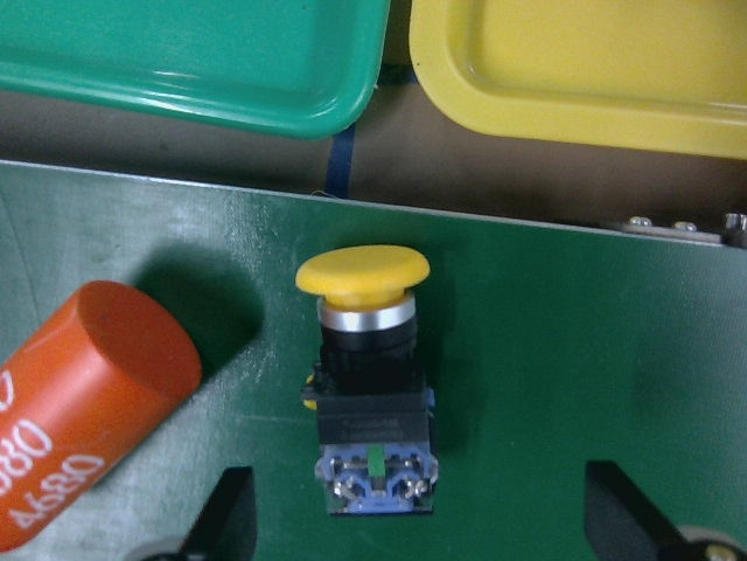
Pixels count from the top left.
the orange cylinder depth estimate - 14.9 centimeters
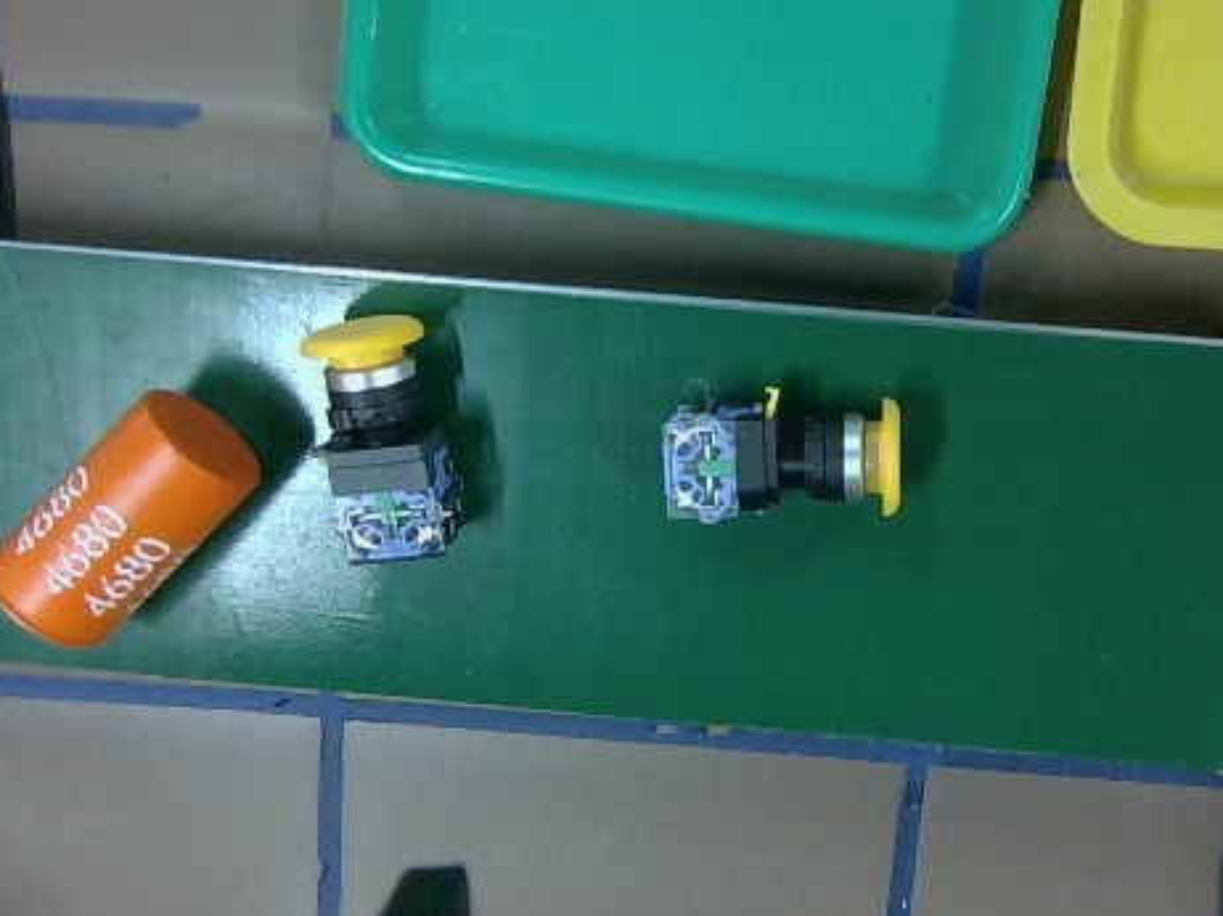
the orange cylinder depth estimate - 39.4 centimeters
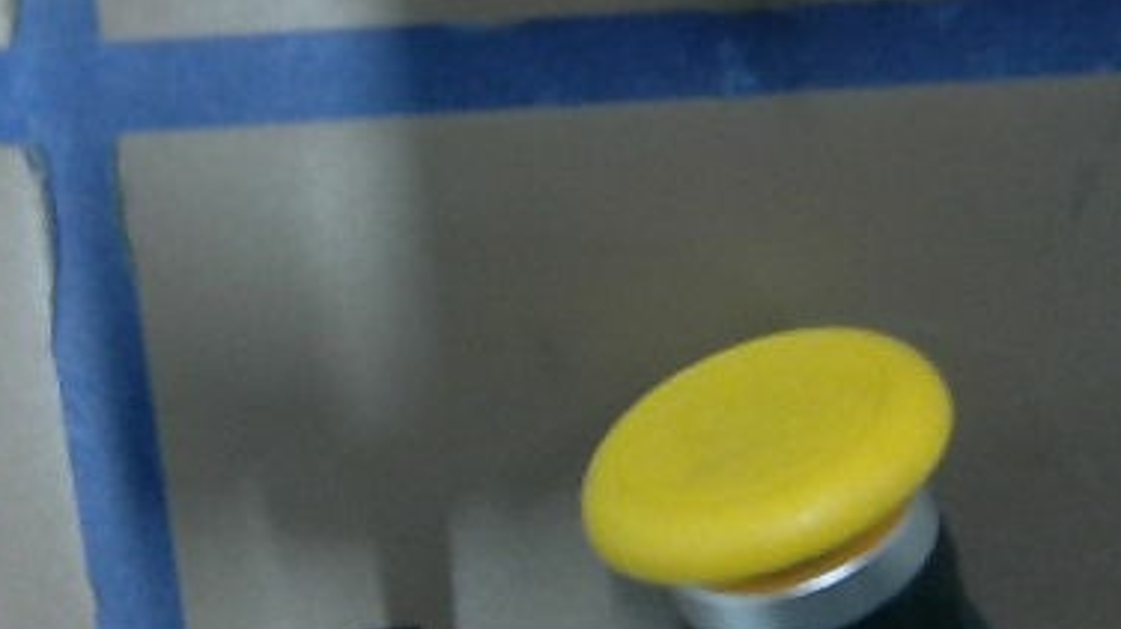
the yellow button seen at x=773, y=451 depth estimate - 13.5 centimeters
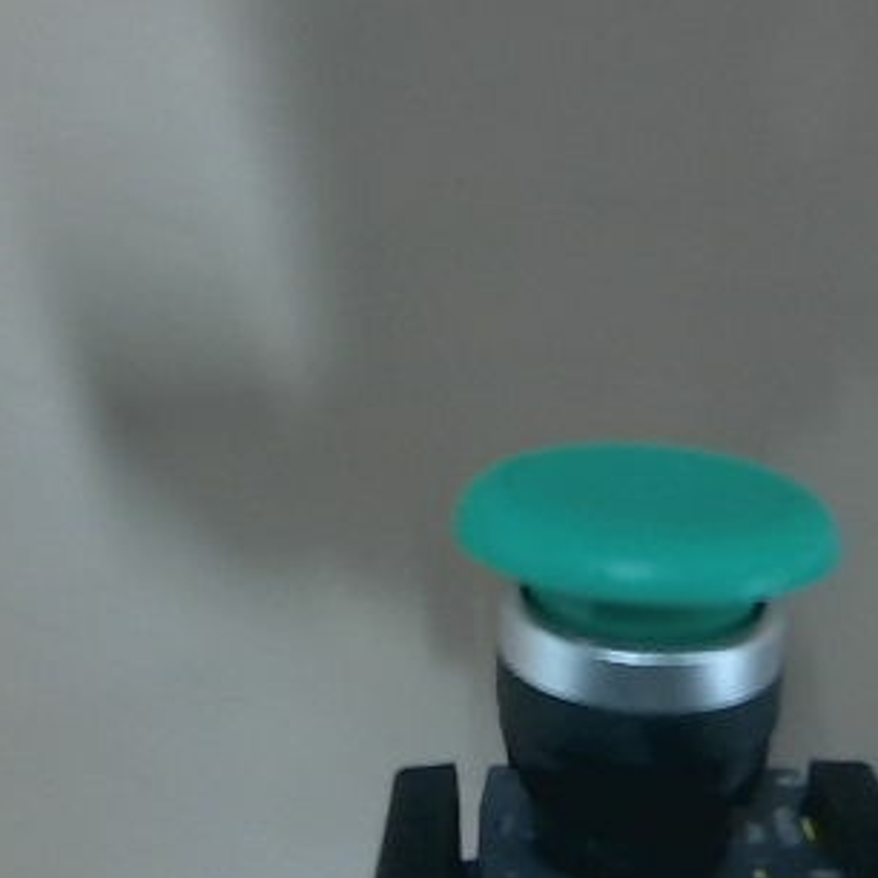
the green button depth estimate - 13.1 centimeters
